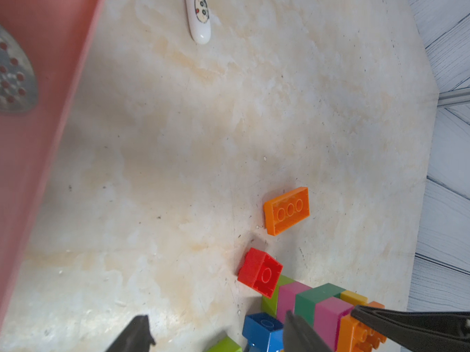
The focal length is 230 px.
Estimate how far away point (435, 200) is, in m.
0.641
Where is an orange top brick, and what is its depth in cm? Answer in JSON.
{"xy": [287, 209], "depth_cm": 24.6}
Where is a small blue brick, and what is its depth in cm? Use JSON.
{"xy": [262, 327], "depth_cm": 21.6}
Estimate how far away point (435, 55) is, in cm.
56.8
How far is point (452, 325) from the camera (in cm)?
16.0
